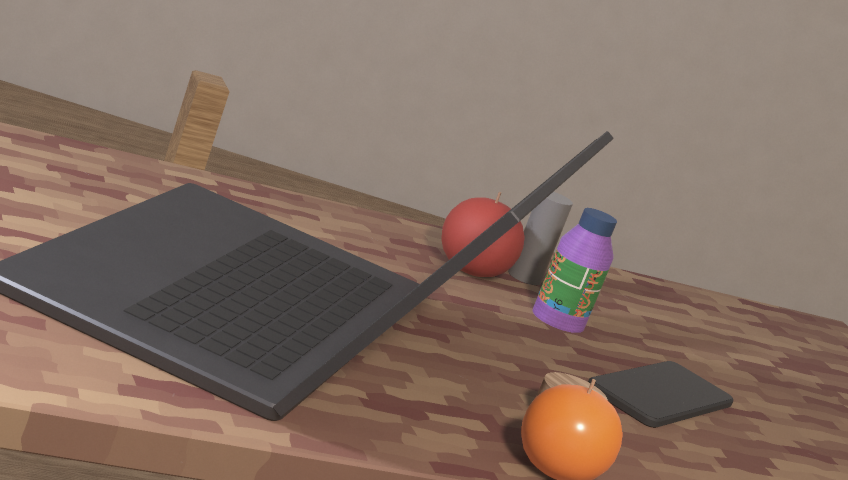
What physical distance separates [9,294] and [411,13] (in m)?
3.42

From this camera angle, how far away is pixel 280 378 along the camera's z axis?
1040 millimetres

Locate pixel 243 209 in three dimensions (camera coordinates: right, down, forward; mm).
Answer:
(-150, -25, 1325)

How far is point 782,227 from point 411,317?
3588 mm

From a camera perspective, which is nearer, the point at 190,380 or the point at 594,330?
the point at 190,380

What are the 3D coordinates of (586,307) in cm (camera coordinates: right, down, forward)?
(13.8, 5.8, 135.7)

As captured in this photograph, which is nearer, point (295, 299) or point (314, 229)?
point (295, 299)

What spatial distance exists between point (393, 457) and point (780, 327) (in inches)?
27.21

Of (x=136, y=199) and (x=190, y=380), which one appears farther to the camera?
(x=136, y=199)

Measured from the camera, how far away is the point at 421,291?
3.134ft

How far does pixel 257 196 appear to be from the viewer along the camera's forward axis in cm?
140.9

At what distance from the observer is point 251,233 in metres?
1.28

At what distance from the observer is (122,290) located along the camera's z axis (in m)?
1.08

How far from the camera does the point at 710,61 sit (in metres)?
4.50

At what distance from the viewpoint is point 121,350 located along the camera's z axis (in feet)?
3.35

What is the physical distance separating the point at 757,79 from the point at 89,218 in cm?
354.6

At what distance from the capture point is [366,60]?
441.9 cm
